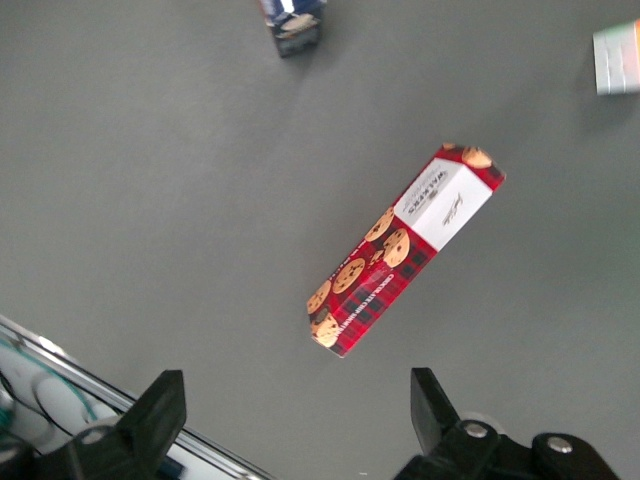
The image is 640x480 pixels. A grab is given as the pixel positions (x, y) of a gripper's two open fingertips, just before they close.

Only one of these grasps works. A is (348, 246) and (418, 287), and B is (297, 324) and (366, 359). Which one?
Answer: A

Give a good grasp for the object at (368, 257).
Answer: [[365, 231], [420, 284]]

